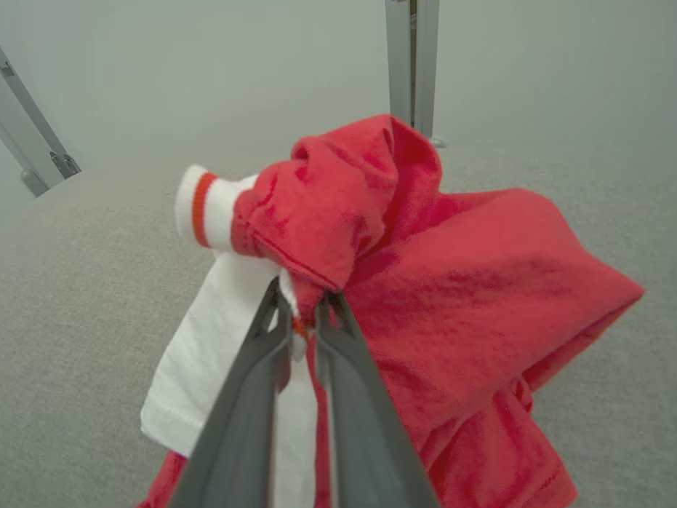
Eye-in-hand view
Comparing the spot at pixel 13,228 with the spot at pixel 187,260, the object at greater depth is the spot at pixel 13,228.
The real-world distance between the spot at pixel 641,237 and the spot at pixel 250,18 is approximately sixty-four centimetres.
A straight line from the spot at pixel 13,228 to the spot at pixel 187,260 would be thirty-four centimetres long.
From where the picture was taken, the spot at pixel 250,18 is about sixty-two centimetres away.
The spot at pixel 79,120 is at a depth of eighty-eight centimetres.
